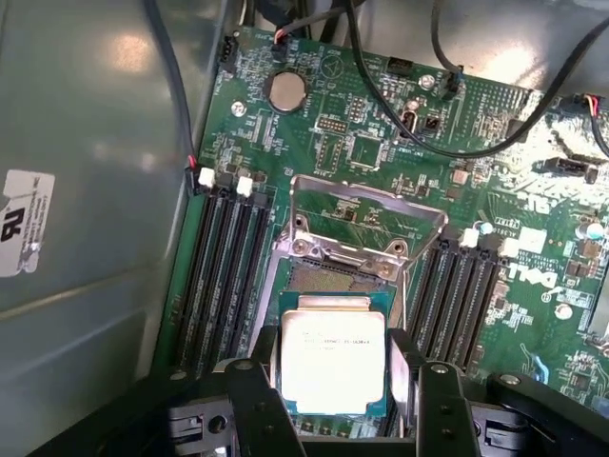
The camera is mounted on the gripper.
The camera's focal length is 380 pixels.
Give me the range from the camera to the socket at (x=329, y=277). Approximately 20.4 cm.
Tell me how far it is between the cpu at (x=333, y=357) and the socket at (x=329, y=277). Approximately 6.8 cm.
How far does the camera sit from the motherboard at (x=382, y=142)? Approximately 20.2 cm.
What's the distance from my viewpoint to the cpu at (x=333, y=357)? Approximately 14.0 cm.
